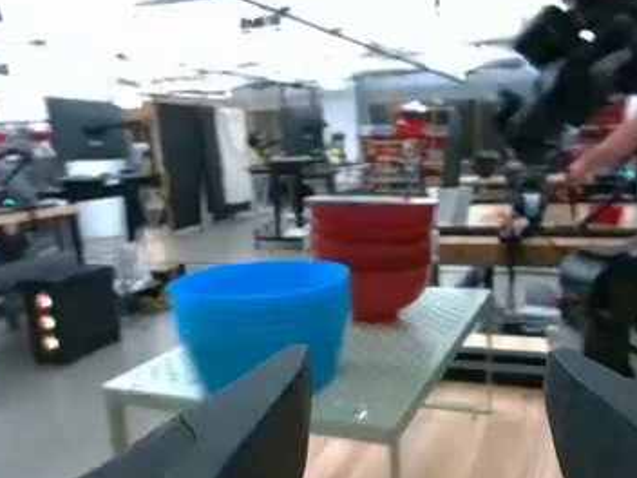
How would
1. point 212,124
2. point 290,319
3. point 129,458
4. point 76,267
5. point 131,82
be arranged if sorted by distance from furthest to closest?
1. point 131,82
2. point 212,124
3. point 76,267
4. point 290,319
5. point 129,458

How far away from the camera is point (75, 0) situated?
15.641ft

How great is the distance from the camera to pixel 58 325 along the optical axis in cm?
344.7

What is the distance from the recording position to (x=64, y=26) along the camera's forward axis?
476.0 cm

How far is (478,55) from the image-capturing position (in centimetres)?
445.2

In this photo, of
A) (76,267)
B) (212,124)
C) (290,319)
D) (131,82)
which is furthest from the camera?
(131,82)

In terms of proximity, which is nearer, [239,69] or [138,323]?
[138,323]

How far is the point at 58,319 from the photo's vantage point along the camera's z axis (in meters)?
3.450

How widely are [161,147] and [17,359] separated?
5.315 ft

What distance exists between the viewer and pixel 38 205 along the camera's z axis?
3521 mm

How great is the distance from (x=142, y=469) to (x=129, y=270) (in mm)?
4206

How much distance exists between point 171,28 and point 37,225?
2.117 m

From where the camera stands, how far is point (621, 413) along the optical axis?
2.93 inches

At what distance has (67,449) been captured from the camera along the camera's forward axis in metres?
2.496

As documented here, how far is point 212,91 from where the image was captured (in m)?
4.932

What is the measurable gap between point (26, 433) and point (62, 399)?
0.396 metres

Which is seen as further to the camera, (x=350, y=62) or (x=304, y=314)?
(x=350, y=62)

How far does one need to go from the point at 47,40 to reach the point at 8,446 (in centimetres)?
324.6

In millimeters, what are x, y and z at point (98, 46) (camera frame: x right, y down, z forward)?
(-1704, -1506, 4923)

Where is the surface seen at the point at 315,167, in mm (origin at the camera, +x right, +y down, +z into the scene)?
(-4, -533, 4506)

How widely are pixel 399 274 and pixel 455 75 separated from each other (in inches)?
164.87

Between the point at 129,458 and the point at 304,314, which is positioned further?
the point at 304,314

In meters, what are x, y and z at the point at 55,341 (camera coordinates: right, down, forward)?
(-1.460, 0.580, 3.427)
